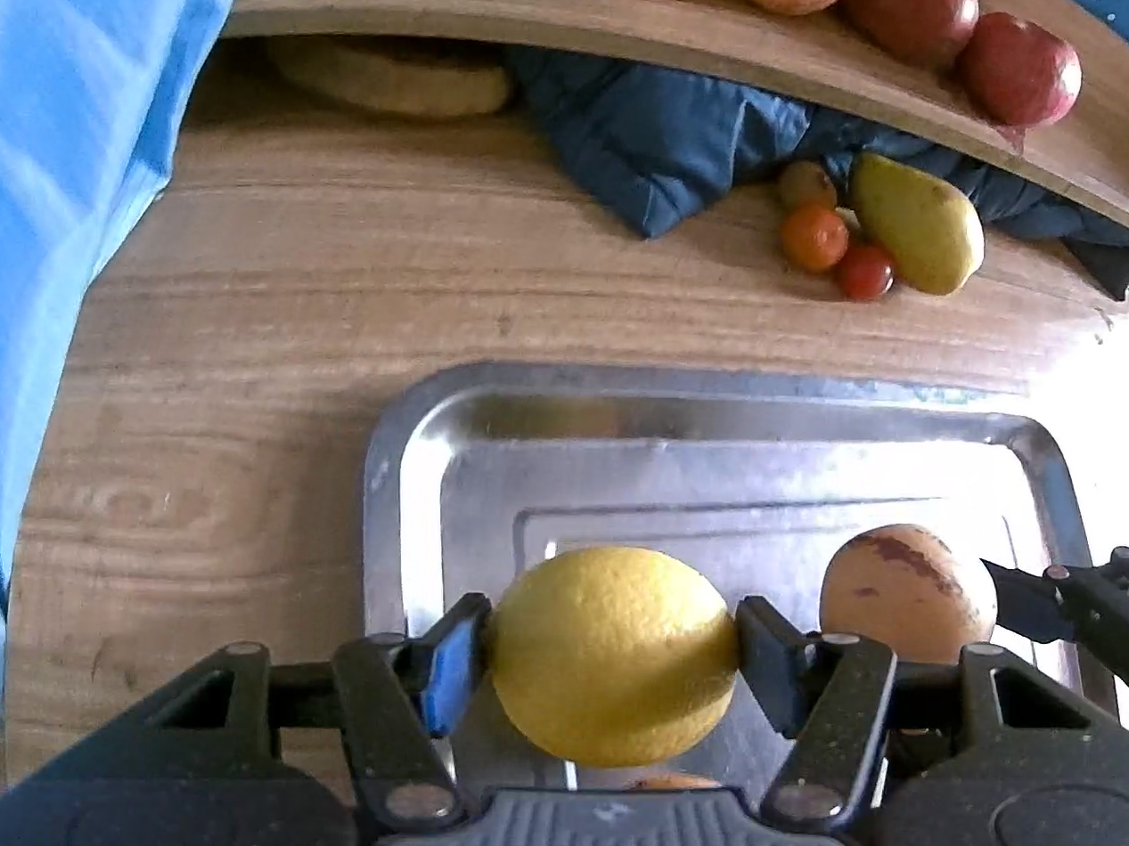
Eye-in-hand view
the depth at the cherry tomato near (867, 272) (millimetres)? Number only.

266

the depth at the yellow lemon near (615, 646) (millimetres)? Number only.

120

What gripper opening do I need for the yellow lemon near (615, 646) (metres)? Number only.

0.050

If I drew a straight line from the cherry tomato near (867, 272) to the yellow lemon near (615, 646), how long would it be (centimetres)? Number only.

21.5

